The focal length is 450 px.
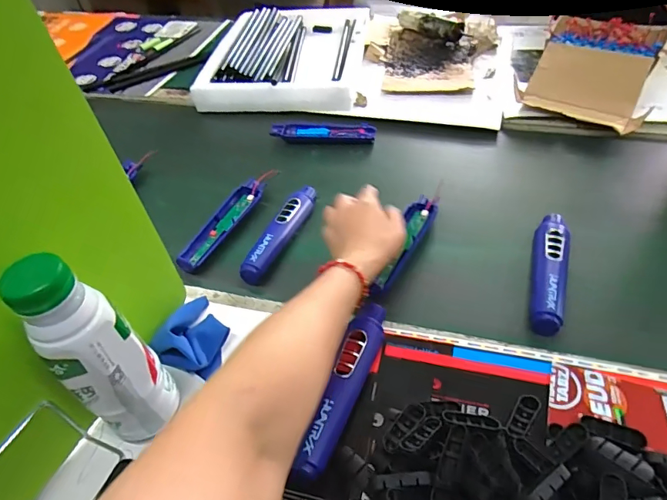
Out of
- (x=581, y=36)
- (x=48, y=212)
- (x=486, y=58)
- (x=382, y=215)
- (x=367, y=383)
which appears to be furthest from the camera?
(x=486, y=58)

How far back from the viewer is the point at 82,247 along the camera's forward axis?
0.38m

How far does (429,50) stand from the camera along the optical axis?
3.002 feet

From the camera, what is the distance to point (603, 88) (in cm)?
72.8

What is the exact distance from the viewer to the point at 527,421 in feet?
1.23

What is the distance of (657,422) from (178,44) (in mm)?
1113

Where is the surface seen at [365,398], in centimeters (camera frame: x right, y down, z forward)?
(2.9, 13.7, 41.4)

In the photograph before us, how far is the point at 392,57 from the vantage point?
0.90 metres

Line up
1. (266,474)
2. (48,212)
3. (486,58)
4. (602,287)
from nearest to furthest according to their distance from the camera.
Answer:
(266,474) → (48,212) → (602,287) → (486,58)

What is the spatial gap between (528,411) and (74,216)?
1.346ft

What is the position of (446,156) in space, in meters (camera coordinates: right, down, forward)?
(0.181, -0.151, 0.720)

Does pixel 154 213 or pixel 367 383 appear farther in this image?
pixel 154 213

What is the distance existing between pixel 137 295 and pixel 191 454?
0.24 meters

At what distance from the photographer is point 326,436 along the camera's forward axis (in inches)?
14.75

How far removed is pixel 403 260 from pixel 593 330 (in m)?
0.37

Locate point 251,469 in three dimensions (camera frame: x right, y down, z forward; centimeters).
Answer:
(-4.7, 12.6, 25.7)

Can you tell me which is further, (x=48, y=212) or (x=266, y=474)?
(x=48, y=212)

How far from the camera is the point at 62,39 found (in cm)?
112.4

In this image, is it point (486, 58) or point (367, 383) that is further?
point (486, 58)

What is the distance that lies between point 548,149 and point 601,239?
160 mm

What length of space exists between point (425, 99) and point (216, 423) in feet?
2.23

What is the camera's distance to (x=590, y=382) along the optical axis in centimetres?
40.1

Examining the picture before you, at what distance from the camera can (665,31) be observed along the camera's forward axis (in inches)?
30.58
